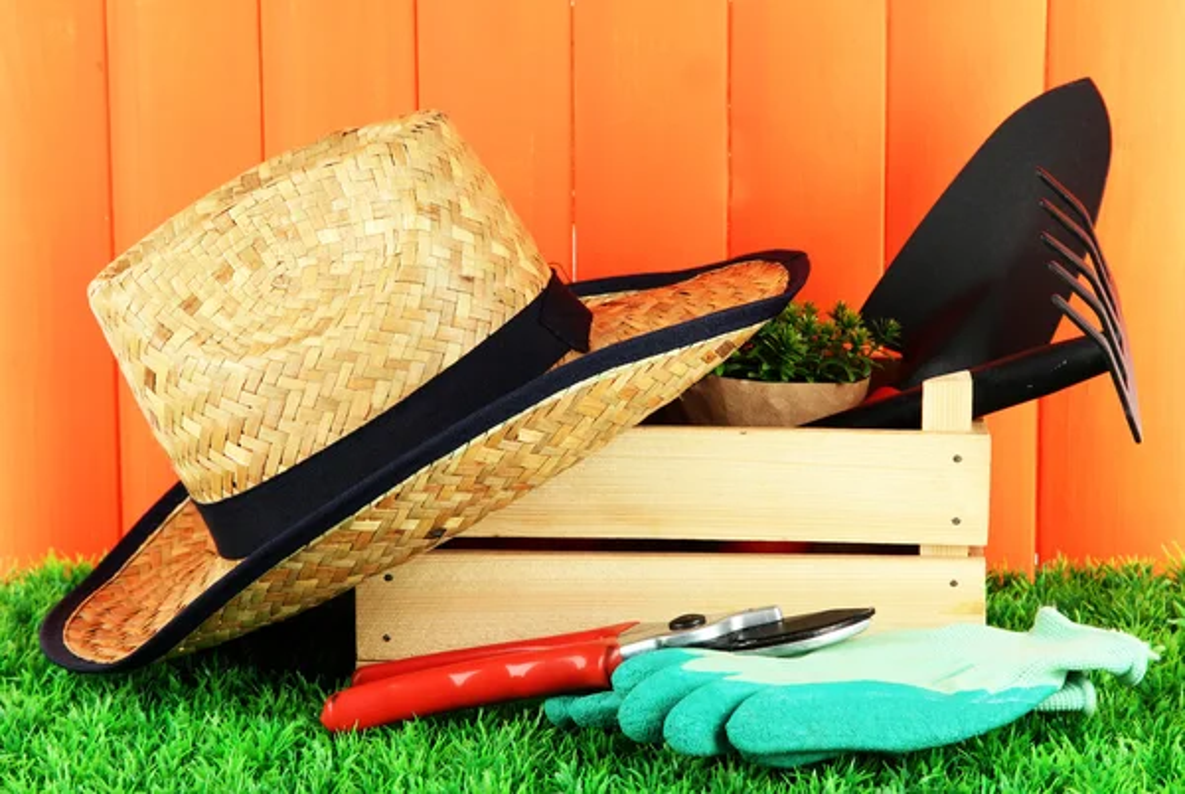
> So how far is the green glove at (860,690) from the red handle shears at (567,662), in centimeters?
11.8 cm
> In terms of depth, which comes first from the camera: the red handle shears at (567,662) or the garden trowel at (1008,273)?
the red handle shears
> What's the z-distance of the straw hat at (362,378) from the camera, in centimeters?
89.3 cm
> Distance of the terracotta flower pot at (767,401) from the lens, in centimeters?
97.8 cm
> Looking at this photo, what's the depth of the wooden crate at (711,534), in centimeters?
94.4 cm
